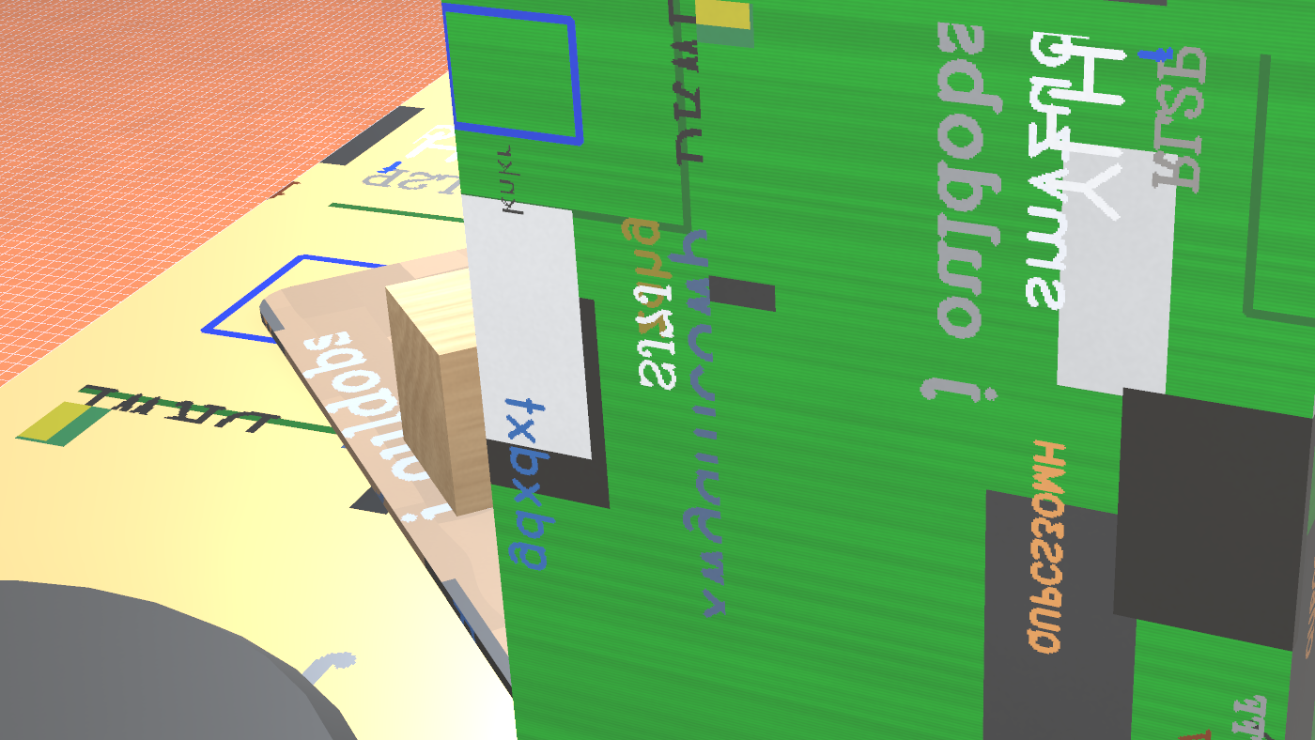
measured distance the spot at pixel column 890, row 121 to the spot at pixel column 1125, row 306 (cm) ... 3.0
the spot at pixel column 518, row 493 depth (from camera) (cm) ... 27.6
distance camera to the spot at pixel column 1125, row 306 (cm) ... 22.7
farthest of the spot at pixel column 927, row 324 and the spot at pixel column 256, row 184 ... spot at pixel column 256, row 184
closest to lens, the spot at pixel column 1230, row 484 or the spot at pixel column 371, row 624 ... spot at pixel column 1230, row 484
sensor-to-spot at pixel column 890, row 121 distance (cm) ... 23.0
